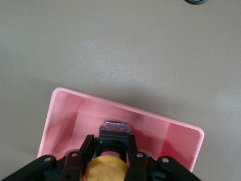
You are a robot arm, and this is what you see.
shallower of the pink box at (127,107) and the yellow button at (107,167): the yellow button
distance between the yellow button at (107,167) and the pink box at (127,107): 0.053 m
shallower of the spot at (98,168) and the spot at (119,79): the spot at (98,168)
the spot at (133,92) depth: 0.202 m
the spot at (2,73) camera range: 0.205 m
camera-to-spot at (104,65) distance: 0.201 m
